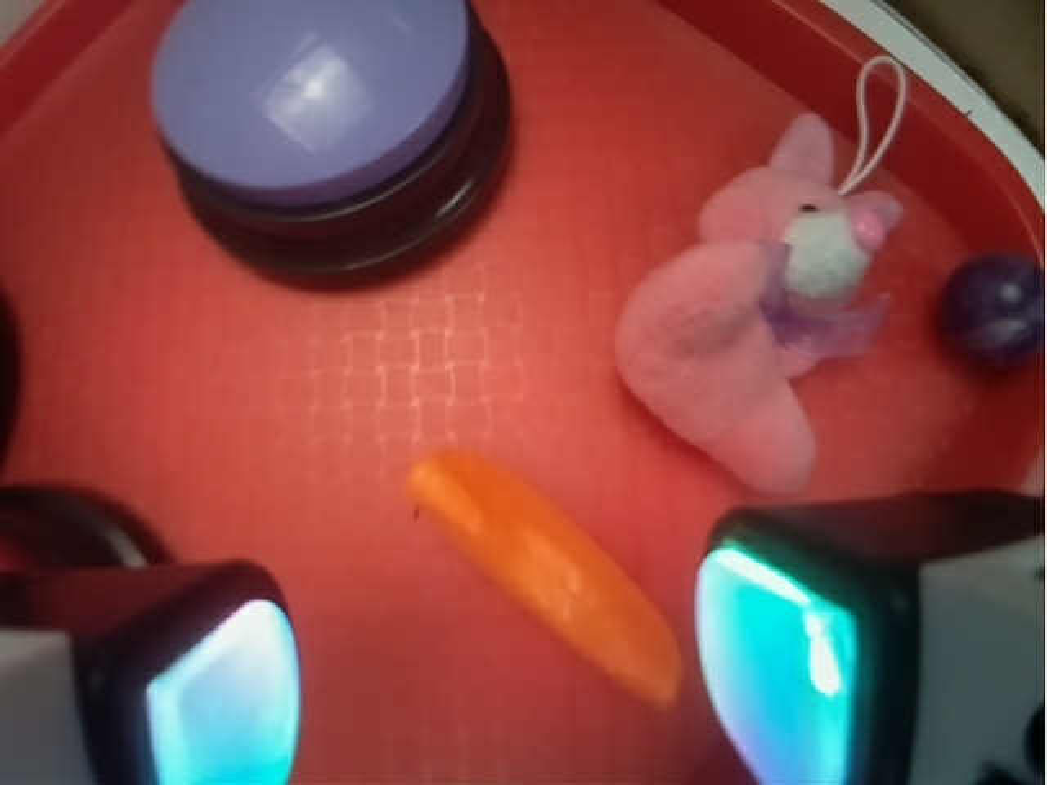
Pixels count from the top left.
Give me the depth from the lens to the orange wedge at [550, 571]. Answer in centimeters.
10 cm
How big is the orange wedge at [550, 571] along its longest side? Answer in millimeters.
59 mm
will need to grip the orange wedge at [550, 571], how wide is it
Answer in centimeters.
2 cm
